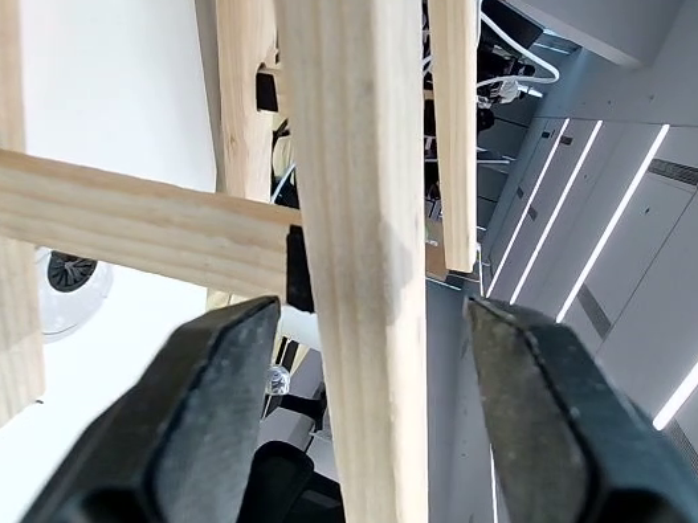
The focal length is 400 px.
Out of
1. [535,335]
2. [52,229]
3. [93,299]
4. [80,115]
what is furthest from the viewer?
[93,299]

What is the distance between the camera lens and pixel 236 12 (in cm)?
24.7

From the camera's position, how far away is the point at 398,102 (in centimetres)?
7.7

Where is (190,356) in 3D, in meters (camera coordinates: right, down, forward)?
(-0.026, 0.016, 0.068)

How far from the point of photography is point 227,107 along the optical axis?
0.933 ft

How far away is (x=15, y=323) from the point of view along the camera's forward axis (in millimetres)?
151

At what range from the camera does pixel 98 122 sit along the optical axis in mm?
205

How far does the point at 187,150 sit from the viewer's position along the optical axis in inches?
10.82

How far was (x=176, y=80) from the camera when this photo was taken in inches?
9.66

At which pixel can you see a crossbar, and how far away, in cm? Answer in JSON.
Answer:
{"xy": [135, 219], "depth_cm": 12.0}

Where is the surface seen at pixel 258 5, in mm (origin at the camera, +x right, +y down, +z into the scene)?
(-53, -151, 251)

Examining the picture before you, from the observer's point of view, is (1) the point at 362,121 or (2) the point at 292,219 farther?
(2) the point at 292,219

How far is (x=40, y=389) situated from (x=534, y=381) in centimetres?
18.6

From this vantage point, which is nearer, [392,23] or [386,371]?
[392,23]

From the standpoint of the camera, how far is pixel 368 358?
0.094 m

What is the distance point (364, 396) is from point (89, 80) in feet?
0.630

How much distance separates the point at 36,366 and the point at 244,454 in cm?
12.3
